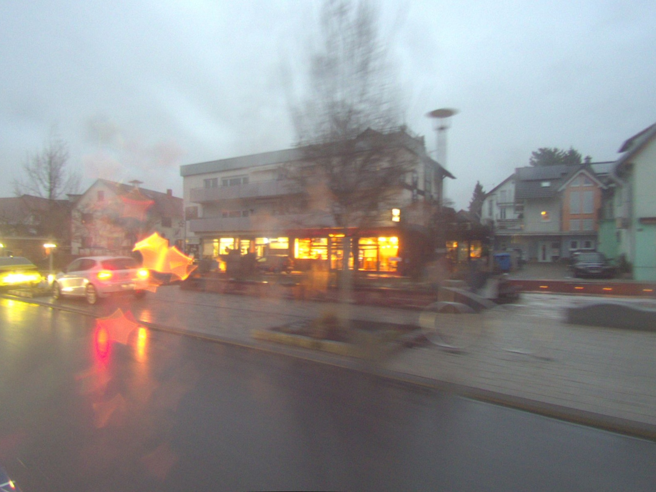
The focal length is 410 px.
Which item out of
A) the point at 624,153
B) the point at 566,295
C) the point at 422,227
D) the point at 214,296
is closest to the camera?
the point at 422,227

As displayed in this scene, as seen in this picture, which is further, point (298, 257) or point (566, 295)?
point (298, 257)

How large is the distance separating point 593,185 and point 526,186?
563cm

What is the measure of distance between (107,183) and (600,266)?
47190 millimetres

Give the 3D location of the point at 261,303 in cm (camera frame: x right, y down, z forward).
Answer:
(-197, 164, 1198)

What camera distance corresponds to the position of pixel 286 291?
1259cm

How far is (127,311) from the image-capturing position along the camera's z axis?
11.7 m

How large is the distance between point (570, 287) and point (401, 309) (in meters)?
10.3

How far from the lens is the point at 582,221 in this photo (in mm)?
40666

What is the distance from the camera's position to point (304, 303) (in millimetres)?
11924

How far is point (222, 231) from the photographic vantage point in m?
36.6

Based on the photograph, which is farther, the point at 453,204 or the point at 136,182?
the point at 136,182

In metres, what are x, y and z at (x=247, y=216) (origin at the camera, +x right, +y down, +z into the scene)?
(-7.56, -2.69, 37.70)

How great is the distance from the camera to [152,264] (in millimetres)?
20520

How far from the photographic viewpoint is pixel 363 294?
11.1 m

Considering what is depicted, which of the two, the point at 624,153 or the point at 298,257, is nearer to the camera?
the point at 624,153

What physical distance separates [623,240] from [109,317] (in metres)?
29.5

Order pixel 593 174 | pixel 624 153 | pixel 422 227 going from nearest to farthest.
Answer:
pixel 422 227, pixel 624 153, pixel 593 174

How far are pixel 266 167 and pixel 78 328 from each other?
2543cm

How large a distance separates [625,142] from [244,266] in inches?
980

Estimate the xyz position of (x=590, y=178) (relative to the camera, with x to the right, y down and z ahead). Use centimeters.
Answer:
(2452, -617, 4041)

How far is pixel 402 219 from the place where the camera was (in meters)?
15.0

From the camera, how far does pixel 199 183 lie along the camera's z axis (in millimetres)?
40076
